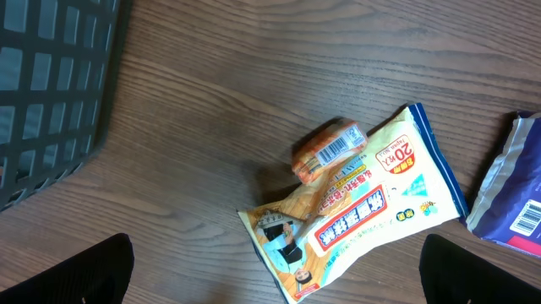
Relative to the end effector, the packet located at column 384, row 193 falls on the right.
Along where the gripper points, the separation between its tips and the packet located at column 384, row 193 is 16.4 centimetres.
